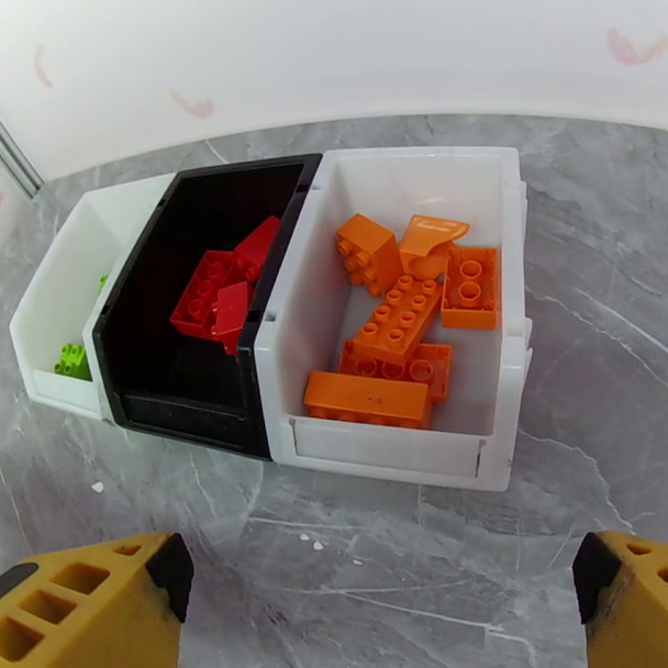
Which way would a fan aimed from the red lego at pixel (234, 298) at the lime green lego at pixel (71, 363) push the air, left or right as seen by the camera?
left

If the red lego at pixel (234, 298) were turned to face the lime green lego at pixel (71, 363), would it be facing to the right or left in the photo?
left

